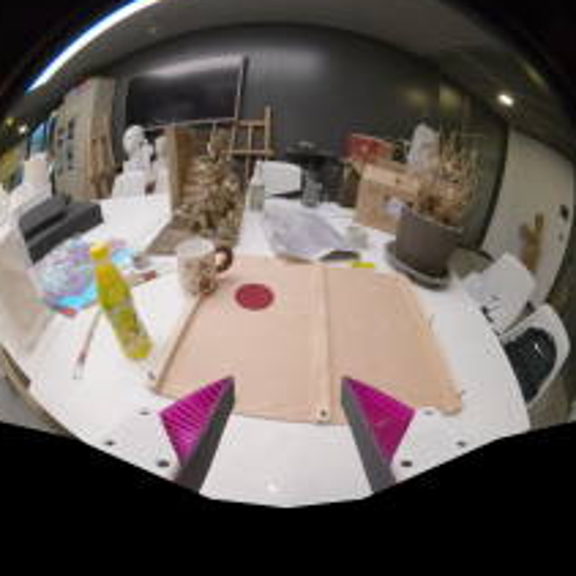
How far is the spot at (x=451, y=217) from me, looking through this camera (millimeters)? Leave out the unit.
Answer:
675
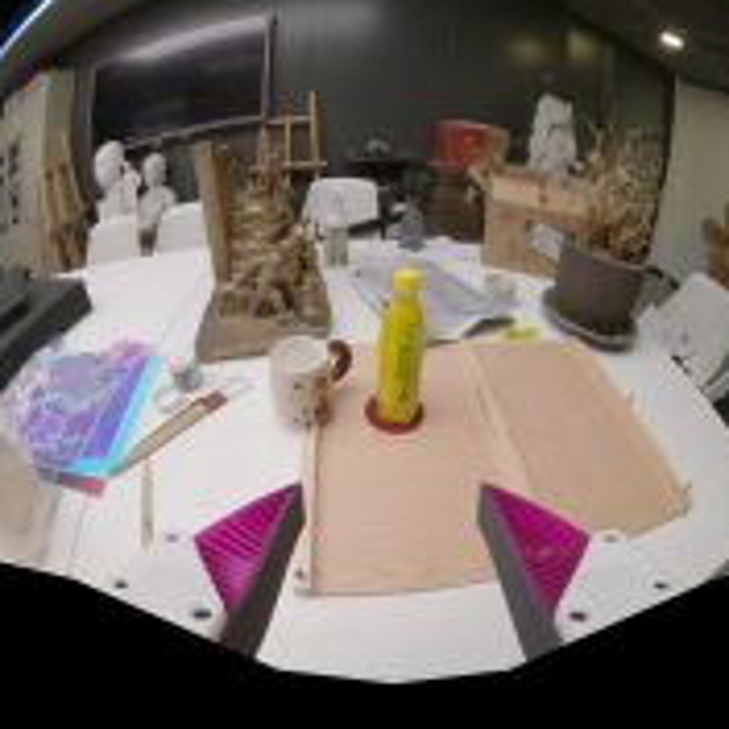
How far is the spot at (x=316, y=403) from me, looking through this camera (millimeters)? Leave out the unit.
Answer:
551
